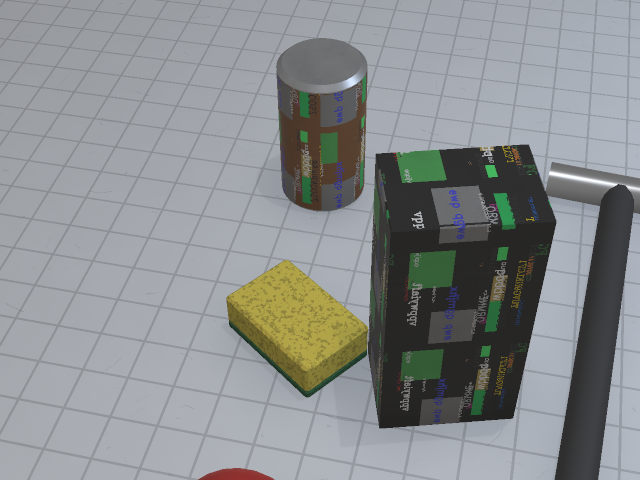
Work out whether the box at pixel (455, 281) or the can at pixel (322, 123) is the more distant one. can
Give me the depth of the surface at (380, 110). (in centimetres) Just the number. 87.3
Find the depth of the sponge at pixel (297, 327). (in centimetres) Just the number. 66.0
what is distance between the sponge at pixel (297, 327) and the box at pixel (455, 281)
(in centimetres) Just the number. 15.0
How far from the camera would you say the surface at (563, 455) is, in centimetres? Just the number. 60.1
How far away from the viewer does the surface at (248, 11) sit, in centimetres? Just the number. 98.7
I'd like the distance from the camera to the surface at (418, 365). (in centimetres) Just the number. 59.5
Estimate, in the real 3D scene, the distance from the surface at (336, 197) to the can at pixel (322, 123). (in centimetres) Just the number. 7.5
